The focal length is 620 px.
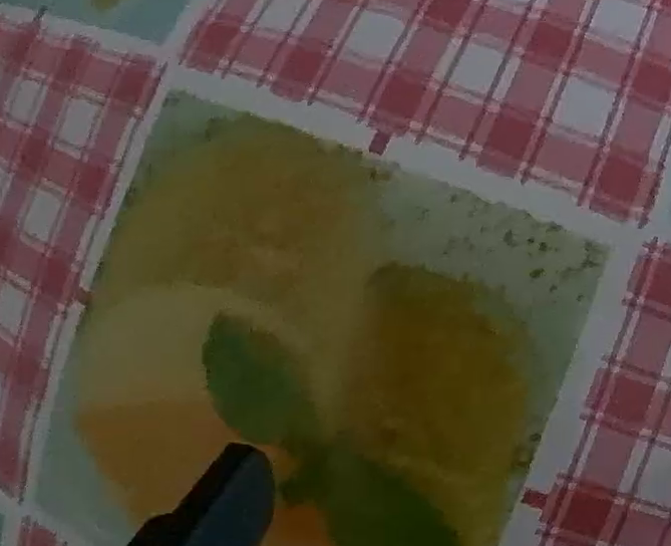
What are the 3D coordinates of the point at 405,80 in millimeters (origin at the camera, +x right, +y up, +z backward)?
(14, 43, -134)

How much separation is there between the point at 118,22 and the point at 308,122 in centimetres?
7.0

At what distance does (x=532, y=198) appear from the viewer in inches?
4.89

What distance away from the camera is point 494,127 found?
0.420 ft

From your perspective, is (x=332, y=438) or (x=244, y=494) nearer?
(x=244, y=494)

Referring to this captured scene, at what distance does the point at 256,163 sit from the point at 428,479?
79 mm

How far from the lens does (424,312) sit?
0.415 feet

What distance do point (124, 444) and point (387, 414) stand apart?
65 millimetres

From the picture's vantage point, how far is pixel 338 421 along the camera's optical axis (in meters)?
0.13

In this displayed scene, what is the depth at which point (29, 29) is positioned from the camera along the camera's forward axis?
6.57 inches

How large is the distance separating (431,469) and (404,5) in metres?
0.10

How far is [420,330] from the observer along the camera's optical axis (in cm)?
12.6

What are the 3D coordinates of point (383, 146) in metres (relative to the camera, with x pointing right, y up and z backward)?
(0.010, 0.028, -0.133)

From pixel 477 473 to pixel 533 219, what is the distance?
54mm

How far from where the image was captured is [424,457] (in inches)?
4.83

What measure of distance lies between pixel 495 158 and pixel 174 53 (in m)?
0.09

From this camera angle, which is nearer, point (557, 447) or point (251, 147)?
point (557, 447)

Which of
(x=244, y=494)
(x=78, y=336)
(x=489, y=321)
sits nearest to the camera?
(x=244, y=494)

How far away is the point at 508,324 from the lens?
0.12 metres

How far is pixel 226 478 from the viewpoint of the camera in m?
0.10

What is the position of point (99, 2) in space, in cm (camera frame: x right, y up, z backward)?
(-7.4, 7.6, -16.1)

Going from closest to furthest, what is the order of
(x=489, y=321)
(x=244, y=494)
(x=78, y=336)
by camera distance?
1. (x=244, y=494)
2. (x=489, y=321)
3. (x=78, y=336)

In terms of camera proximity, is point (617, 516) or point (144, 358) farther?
point (144, 358)
